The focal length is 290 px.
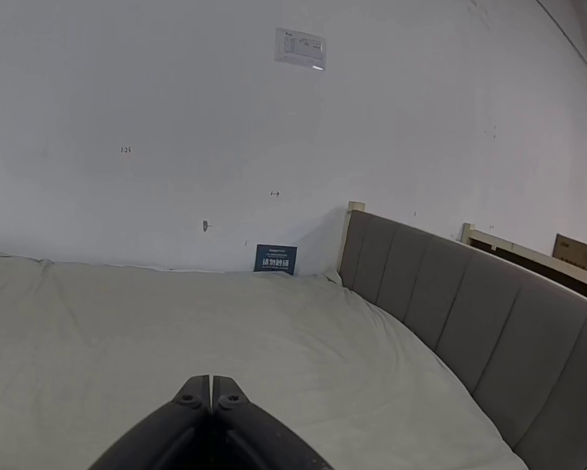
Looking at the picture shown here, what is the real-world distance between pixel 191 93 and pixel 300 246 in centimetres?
77.8

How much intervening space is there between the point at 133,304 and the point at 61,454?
1.684ft

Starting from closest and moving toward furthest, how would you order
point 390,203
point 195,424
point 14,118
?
point 195,424 < point 14,118 < point 390,203

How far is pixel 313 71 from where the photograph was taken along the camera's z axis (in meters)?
1.150

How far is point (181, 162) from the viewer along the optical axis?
1.055 m

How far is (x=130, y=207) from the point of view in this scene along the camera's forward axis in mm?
1020

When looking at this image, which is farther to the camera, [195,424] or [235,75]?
[235,75]

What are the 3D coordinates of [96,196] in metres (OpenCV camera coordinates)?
(-0.759, -0.163, 0.966)

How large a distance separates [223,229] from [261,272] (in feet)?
0.779

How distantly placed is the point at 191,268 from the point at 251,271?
25.5 cm

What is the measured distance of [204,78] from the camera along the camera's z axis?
101.6cm

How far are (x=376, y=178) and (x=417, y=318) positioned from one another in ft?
2.486

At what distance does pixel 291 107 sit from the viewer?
1.153 metres

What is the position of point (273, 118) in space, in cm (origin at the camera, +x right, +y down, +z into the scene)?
(-6.5, -46.9, 113.8)

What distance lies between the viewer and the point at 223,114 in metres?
1.071

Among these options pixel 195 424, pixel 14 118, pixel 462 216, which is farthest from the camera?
pixel 462 216

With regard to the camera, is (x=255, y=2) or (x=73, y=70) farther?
(x=255, y=2)

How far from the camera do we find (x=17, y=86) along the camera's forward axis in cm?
73.8

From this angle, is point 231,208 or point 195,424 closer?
point 195,424

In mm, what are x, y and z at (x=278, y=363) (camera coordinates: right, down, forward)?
(-23, 274, 593)

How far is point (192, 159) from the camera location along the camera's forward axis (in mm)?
1068

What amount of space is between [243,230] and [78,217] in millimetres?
690

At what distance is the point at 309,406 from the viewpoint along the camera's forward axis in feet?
1.583
